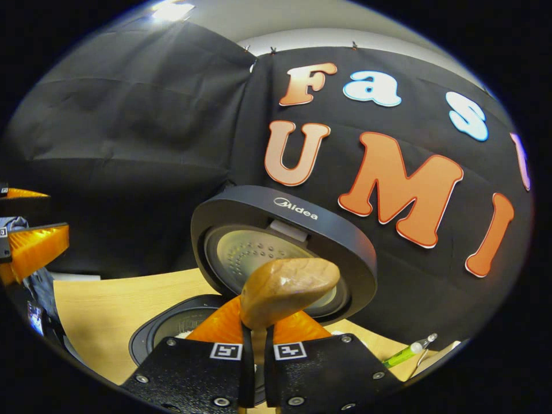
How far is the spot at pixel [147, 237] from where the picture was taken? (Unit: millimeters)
Around 796 mm.
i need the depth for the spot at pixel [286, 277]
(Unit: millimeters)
Around 74 mm.
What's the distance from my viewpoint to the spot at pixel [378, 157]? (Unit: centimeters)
Around 50.4 cm.
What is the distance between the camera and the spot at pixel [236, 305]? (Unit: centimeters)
Around 10.8 cm.
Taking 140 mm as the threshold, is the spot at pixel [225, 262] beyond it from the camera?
Yes.
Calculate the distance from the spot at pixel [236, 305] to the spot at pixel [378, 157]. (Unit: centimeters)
Around 59.1 cm.
